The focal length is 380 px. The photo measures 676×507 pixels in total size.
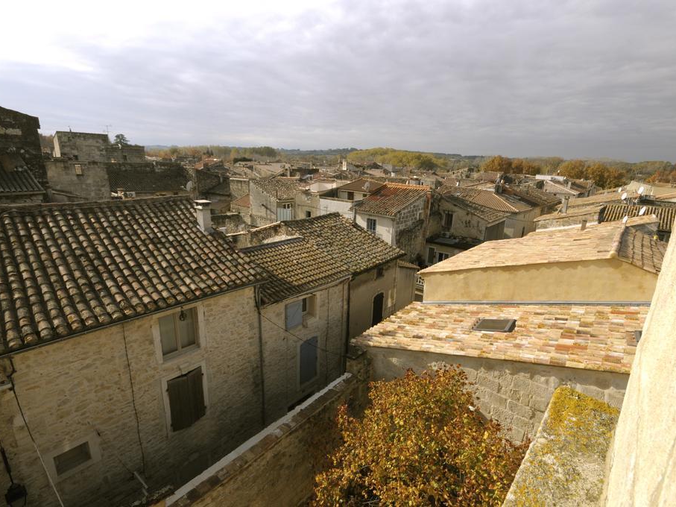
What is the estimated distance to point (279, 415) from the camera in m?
13.3

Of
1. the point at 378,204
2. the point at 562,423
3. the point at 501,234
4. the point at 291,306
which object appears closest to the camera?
the point at 562,423

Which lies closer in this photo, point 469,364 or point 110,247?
point 469,364

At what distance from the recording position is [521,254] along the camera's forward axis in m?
12.1

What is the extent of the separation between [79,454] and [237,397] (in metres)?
4.02

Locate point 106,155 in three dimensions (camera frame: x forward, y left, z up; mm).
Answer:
(42010, 25384, 10773)

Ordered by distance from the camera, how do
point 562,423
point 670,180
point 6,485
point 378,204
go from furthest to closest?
point 670,180 → point 378,204 → point 6,485 → point 562,423

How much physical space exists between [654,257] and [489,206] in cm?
2365

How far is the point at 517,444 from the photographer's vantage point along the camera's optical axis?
755 centimetres

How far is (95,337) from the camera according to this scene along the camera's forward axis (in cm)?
837

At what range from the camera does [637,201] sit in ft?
89.3

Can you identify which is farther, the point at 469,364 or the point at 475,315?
the point at 475,315

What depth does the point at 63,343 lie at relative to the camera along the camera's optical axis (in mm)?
7978

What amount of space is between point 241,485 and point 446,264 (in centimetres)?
933

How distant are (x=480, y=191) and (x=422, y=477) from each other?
112 feet

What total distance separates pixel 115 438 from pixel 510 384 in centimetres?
917

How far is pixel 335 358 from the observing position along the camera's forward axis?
15.0 m

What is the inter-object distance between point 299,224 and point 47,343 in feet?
34.6

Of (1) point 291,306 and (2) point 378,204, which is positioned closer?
(1) point 291,306

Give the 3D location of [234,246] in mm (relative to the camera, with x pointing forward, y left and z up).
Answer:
(11866, 3232, 227)

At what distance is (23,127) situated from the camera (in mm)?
18693

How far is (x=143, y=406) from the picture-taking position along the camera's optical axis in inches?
375

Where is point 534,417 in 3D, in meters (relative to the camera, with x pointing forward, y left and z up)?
(7.28, -3.89, -3.24)
